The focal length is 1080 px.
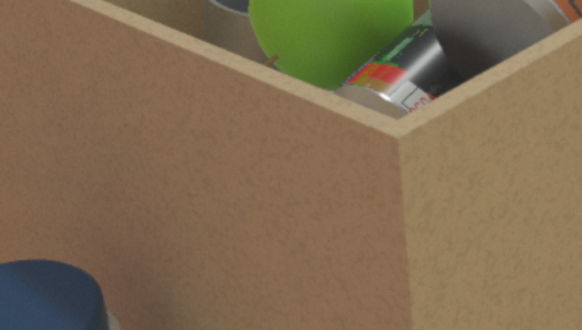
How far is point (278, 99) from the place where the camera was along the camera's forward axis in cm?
30.6

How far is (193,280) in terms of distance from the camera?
15.75 inches

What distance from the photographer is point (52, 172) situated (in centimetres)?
46.3

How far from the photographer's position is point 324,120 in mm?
293
